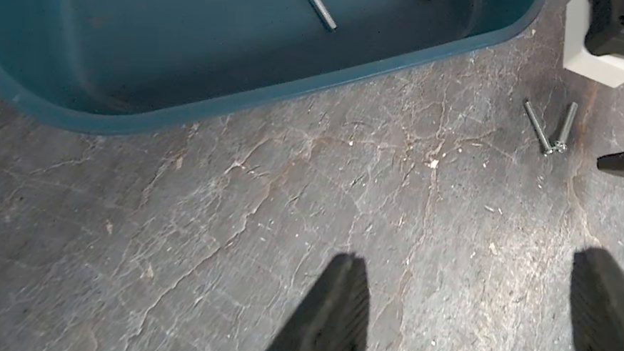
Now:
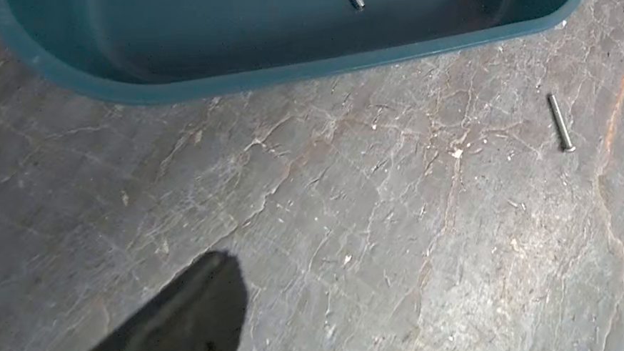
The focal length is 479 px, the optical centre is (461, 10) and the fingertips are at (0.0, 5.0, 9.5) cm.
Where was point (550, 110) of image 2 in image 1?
[525, 115]
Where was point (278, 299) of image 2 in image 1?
[262, 315]
